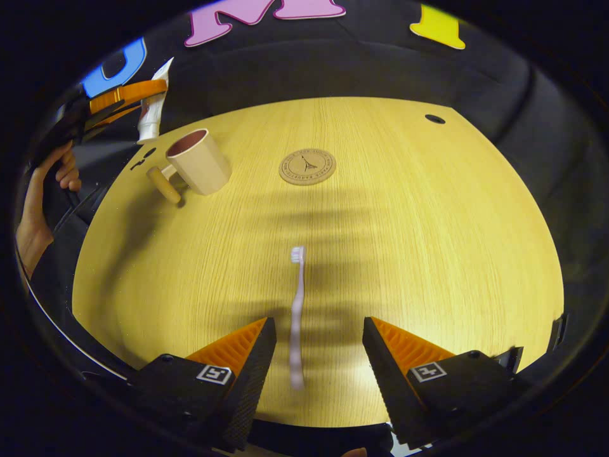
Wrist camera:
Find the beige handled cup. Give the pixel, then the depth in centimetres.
[196, 162], 25.3 centimeters
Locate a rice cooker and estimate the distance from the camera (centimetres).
Not visible
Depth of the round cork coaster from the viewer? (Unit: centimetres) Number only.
30.9
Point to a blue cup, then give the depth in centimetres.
Can't see any blue cup
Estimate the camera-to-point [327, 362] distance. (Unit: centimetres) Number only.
16.2
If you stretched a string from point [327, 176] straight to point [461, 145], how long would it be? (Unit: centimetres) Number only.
31.0
